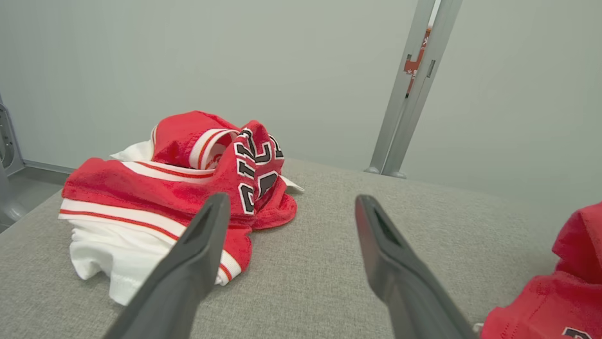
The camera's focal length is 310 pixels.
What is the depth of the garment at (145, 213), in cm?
26.7
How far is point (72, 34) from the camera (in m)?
0.698
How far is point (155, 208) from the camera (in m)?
0.254
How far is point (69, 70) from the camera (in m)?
0.741
